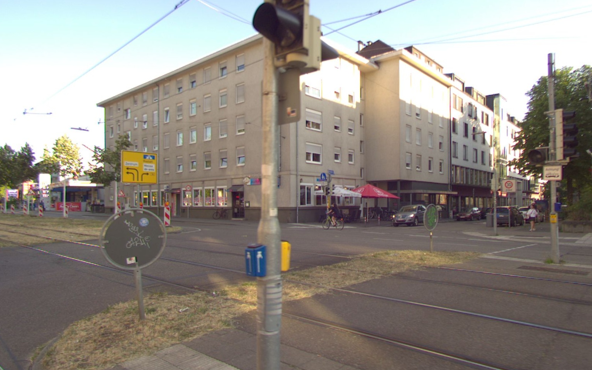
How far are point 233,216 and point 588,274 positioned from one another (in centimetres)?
2987

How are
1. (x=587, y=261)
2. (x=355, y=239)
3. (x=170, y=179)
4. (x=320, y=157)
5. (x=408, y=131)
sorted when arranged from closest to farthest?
(x=587, y=261) → (x=355, y=239) → (x=320, y=157) → (x=408, y=131) → (x=170, y=179)

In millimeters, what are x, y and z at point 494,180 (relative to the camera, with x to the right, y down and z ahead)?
(10080, -226, 18950)

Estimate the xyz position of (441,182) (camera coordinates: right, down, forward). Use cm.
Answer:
(1687, -23, 4360)

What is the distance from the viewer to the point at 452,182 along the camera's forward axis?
151ft

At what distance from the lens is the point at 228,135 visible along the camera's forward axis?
35.2 metres

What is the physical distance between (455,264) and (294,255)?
4035 millimetres

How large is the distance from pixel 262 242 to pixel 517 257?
27.2ft

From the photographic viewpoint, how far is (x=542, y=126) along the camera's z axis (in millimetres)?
36516

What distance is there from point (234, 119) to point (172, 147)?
10691 mm

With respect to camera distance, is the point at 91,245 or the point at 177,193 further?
the point at 177,193

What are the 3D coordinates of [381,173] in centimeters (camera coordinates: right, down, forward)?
(856, -110, 3775)

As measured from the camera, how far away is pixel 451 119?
153ft

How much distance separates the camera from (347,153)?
3533 cm

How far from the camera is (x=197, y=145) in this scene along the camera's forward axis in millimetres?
38574

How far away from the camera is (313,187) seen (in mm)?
31808

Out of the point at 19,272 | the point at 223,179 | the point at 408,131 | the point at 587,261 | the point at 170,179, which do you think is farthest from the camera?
the point at 170,179

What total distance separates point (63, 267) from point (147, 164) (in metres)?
15.0

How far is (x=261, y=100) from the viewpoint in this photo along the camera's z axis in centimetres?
273

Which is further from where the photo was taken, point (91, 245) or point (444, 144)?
point (444, 144)

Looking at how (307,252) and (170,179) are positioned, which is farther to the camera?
(170,179)

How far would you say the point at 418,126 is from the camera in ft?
131

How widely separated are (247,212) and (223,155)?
606cm
